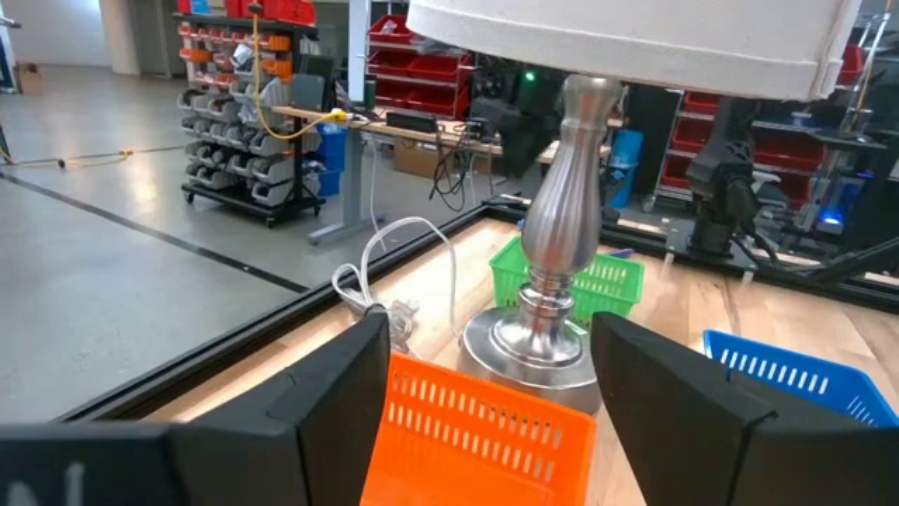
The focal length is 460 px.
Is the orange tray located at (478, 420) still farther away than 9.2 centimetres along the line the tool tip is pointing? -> yes
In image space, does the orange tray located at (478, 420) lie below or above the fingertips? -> below
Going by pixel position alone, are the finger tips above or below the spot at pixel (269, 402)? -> above
